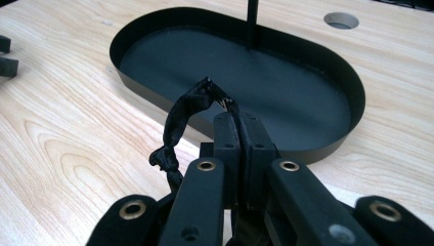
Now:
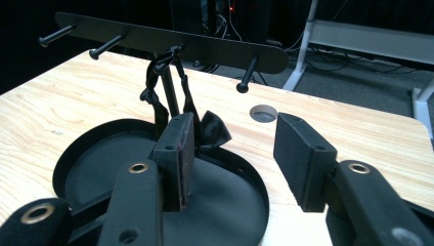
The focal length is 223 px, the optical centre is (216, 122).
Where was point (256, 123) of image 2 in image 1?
[332, 29]
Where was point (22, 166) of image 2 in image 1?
[74, 49]
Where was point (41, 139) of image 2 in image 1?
[91, 28]
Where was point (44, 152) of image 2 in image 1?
[95, 39]
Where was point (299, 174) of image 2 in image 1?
on the gripper
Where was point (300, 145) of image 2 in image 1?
on the gripper
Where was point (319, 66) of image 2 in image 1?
hidden
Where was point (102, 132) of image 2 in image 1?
[157, 22]
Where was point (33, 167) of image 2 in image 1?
[85, 51]
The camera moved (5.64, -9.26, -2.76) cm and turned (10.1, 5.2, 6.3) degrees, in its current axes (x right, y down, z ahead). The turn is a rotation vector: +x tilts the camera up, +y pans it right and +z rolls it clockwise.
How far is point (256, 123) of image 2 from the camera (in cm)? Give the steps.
In image 1: (332, 29)
Lens distortion: small
Without the rotation = (332, 29) rotated by (-10.1, -5.2, -6.3) degrees = (294, 65)
Parallax in y = 65 − 123 = -58 px
Pixels from centre = 65 − 122 = -57 px
Depth = (focal length × move down − pixels from centre × move ahead) ÷ parallax = (223 × (-9.26) − (-57) × (-2.76)) ÷ (-58) = (-2064.98 − 157.32) ÷ (-58) = -2222.3 ÷ (-58) = 38.3 cm
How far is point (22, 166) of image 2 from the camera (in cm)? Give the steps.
In image 1: (74, 49)
Lens distortion: small
Without the rotation = (74, 49) rotated by (-10.1, -5.2, -6.3) degrees = (44, 105)
Parallax in y = 105 − 166 = -61 px
Pixels from centre = 105 − 122 = -17 px
Depth = (focal length × move down − pixels from centre × move ahead) ÷ parallax = (223 × (-9.26) − (-17) × (-2.76)) ÷ (-61) = (-2064.98 − 46.92) ÷ (-61) = -2111.9 ÷ (-61) = 34.6 cm
